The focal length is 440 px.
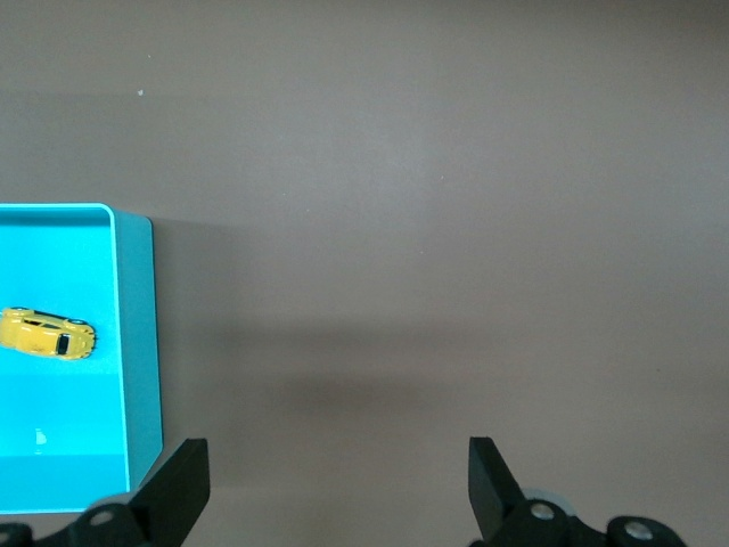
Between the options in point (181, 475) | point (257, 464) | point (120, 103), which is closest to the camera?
point (181, 475)

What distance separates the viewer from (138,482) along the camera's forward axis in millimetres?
478

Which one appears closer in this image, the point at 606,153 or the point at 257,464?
the point at 606,153

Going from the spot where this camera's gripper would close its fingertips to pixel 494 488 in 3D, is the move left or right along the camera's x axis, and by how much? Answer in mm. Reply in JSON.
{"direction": "right", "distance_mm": 44}

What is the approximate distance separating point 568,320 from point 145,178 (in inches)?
21.43

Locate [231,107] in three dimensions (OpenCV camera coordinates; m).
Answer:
(-0.158, -0.199, 0.511)

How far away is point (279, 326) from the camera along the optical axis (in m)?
0.543

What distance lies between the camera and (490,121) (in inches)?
20.52

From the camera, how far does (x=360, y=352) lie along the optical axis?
1.803 ft

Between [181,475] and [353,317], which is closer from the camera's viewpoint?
[181,475]

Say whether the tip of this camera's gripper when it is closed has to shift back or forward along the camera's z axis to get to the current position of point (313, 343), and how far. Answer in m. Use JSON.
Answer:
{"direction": "forward", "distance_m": 0.383}

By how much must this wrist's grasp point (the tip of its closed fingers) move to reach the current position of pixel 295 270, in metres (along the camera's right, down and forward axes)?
(-0.077, -0.072, 0.372)

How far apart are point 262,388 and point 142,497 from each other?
44.9 centimetres

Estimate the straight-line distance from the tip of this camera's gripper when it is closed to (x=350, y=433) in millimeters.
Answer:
420

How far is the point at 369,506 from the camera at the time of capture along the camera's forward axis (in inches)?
22.64

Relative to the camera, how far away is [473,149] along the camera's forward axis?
0.524 metres

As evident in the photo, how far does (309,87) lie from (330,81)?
26 millimetres

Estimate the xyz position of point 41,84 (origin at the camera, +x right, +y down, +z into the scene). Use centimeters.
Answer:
(-37.4, -22.2, 50.2)

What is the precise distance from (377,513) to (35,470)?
422mm

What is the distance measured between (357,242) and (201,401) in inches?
11.02

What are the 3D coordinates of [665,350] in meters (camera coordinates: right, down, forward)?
(0.382, 0.092, 0.561)

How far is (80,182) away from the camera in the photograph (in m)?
0.516

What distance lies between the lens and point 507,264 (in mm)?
542

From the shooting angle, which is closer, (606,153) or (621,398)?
(606,153)

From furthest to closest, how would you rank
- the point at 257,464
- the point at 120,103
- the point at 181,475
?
the point at 257,464 → the point at 120,103 → the point at 181,475

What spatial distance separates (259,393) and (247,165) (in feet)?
0.916

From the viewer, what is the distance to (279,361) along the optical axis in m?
0.548
